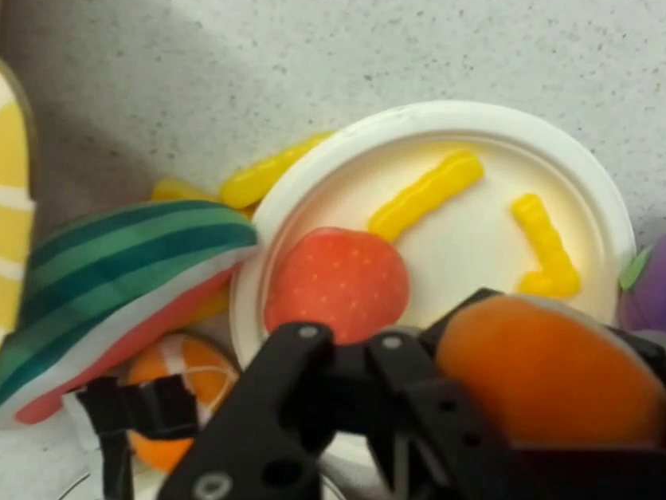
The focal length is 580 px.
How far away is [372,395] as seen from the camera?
0.118m

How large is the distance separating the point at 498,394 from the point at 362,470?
0.207 m

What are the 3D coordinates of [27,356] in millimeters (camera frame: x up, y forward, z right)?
(-34, 200, -99)

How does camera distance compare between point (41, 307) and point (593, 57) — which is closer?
point (41, 307)

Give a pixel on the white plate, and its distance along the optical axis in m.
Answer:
(476, 246), 0.253 m

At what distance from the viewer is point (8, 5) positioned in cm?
21.4

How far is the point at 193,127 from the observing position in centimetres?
23.3

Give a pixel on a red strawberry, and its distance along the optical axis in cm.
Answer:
[341, 288], 21.2 cm

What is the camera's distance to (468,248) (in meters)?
0.254

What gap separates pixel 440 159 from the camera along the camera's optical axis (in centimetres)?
23.2

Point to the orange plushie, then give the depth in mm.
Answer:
(549, 374), 110 mm

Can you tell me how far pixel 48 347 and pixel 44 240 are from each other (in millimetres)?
36

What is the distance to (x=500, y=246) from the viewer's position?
25.4 cm

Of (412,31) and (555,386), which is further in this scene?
(412,31)

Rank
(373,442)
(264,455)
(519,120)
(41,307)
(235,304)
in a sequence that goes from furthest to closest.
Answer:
(235,304) > (519,120) > (41,307) > (373,442) > (264,455)

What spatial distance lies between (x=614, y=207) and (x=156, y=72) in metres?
0.190

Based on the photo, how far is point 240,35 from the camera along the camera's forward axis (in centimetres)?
22.0

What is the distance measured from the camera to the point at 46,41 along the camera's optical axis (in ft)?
0.718

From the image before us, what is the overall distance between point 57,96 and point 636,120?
232 millimetres

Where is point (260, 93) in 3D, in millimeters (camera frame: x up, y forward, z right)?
(61, 229, -28)
